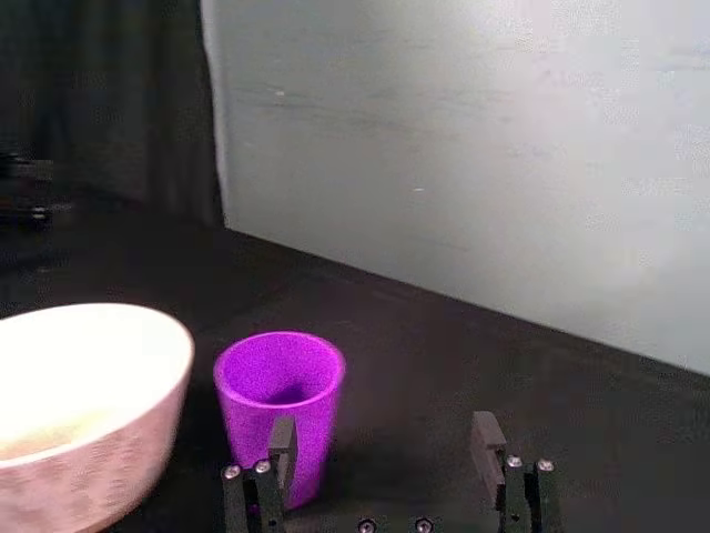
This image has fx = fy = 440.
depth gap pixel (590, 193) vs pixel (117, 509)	17.4 inches.
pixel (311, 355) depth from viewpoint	10.0 inches.
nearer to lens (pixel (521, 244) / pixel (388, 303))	Pixel (388, 303).
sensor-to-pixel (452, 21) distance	26.5 inches.
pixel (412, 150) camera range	30.4 inches.
